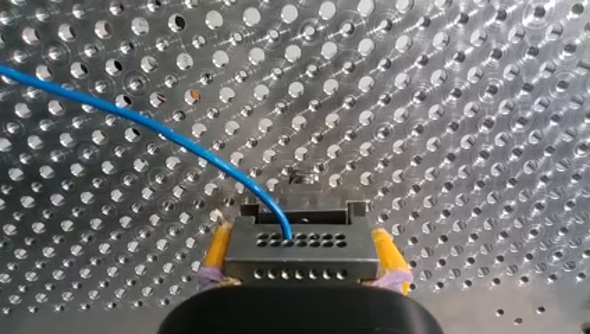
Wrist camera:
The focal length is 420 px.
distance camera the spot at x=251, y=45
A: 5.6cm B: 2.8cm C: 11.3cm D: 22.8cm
D
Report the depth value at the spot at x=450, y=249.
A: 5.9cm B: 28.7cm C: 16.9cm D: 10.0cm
B
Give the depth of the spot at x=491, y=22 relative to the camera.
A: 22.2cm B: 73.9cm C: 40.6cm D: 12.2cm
A
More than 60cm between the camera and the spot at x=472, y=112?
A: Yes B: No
B
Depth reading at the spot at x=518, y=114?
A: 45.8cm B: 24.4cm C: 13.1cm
B
